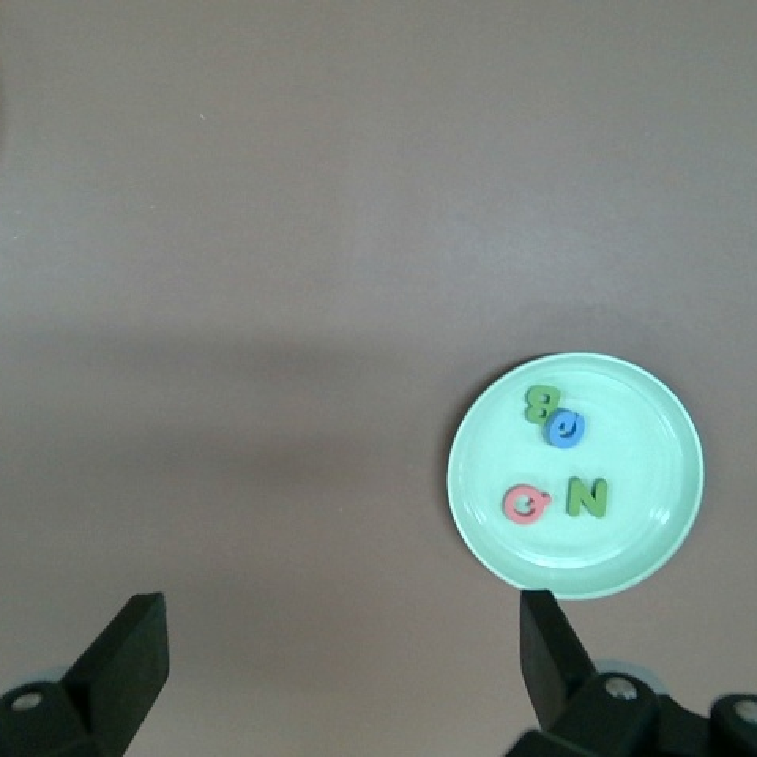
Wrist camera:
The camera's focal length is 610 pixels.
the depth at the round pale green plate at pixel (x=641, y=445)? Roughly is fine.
I'd say 0.49 metres.
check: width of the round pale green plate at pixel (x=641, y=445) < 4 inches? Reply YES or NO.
NO.
